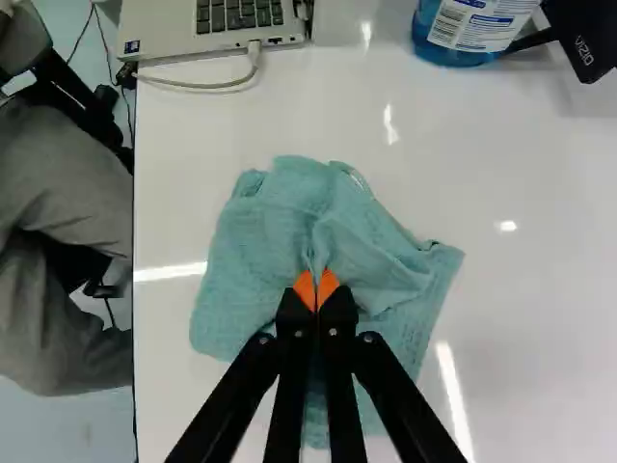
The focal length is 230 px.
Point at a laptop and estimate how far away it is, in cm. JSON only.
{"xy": [160, 30], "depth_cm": 25.8}
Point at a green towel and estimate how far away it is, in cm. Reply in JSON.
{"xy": [259, 222], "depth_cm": 18.3}
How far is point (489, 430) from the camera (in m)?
0.185
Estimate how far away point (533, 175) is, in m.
0.238
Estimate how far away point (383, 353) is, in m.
0.115
